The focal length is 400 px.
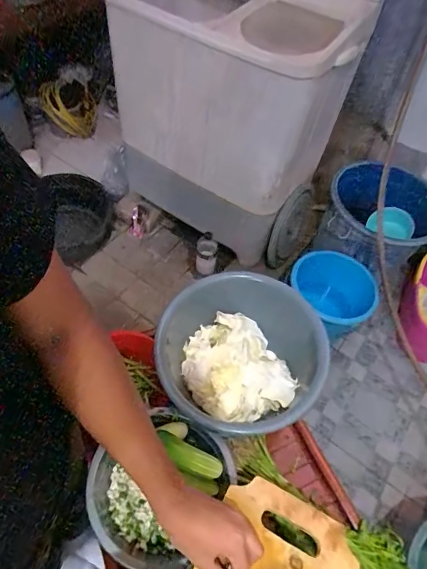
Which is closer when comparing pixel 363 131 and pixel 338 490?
pixel 338 490

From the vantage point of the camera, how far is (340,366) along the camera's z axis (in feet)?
5.138

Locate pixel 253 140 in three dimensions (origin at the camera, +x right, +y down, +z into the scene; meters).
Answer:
(0.127, -0.471, 1.305)

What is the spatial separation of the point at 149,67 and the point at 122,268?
843 millimetres

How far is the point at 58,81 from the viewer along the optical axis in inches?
85.26

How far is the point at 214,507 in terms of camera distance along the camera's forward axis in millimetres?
467

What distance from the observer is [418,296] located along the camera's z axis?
156.2 cm

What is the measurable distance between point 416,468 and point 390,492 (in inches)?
5.78

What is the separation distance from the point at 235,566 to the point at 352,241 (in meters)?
1.290

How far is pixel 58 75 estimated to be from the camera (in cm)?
215.9

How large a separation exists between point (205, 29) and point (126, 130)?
59.4cm

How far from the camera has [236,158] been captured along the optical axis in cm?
140.4

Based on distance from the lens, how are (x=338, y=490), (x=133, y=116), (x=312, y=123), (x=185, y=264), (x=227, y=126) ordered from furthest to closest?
(x=185, y=264)
(x=133, y=116)
(x=227, y=126)
(x=312, y=123)
(x=338, y=490)

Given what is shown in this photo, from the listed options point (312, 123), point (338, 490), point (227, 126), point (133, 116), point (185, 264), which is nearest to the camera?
point (338, 490)

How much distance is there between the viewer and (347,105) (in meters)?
1.668

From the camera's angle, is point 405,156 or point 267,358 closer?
point 267,358

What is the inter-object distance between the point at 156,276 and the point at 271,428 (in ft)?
3.963

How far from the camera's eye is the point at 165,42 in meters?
1.174

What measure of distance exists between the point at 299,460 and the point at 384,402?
0.855m

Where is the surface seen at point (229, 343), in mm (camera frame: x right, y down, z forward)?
(32, 119, 810)

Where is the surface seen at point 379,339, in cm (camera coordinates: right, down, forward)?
(65.8, 21.9, 163.5)

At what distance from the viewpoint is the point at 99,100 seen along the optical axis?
2.192 metres
